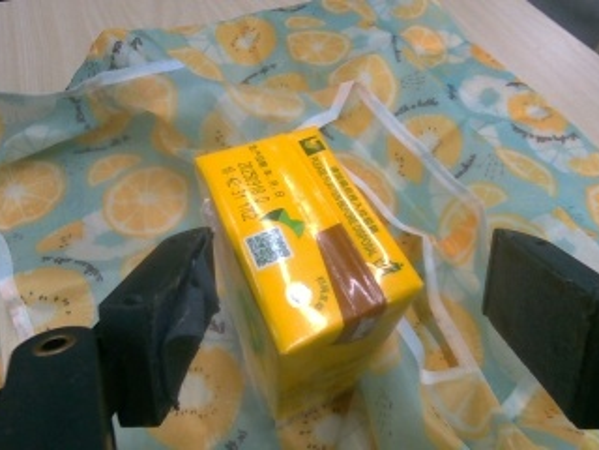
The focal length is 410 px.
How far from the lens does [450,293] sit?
207mm

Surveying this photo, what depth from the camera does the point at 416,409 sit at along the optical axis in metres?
0.142

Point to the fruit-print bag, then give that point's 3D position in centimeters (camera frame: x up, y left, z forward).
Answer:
(103, 177), at (2.9, 11.8, 25.0)

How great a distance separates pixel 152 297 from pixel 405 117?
0.244m

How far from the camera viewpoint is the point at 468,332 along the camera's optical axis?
196 mm

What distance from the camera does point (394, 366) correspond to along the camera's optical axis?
0.494 ft

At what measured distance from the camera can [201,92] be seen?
0.217m

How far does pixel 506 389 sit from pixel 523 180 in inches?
4.84

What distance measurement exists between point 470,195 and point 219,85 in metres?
0.152

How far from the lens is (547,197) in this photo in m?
0.231

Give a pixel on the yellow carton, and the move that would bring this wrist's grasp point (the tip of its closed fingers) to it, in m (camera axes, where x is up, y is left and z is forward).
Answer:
(309, 272), offset (-0.005, 0.010, -0.010)

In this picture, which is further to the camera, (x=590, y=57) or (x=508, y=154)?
(x=590, y=57)

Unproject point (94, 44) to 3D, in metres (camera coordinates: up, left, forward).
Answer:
(0.110, 0.125, 0.250)

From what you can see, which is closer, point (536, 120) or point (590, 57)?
point (536, 120)

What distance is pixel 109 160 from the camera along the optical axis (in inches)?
10.14

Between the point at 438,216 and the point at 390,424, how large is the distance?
0.113 m

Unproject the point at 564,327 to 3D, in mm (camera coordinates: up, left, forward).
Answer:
(-19, -48, 72)

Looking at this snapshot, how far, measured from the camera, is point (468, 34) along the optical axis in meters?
0.359

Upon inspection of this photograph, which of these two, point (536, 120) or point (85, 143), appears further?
point (536, 120)
